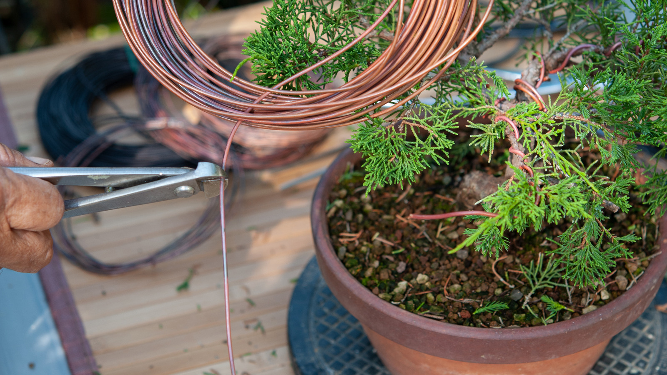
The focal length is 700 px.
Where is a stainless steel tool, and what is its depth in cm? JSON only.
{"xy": [130, 184], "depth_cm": 47.2}
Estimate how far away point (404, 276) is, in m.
0.54
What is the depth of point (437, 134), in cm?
45.8
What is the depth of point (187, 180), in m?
0.45
